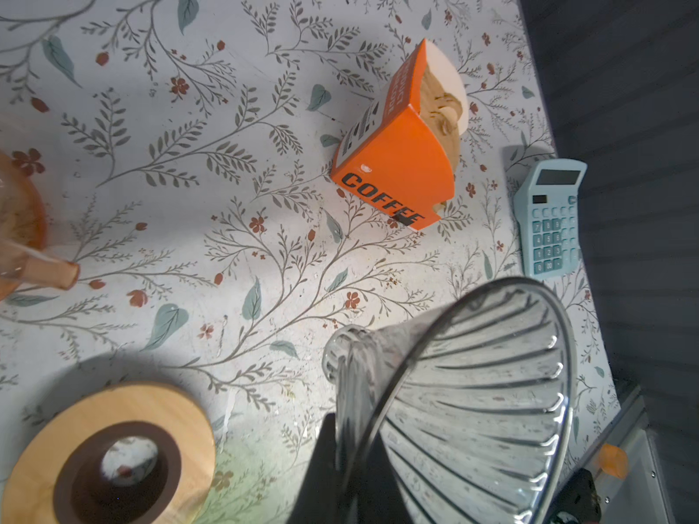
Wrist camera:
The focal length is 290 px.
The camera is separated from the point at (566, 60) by 19 in.
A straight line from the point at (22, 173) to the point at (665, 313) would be 30 in long.
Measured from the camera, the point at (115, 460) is 7 in away.
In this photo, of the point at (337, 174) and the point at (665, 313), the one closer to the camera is the point at (337, 174).
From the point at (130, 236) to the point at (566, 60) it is 26 in.
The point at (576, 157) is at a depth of 20 in.
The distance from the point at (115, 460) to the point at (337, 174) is 10 in.
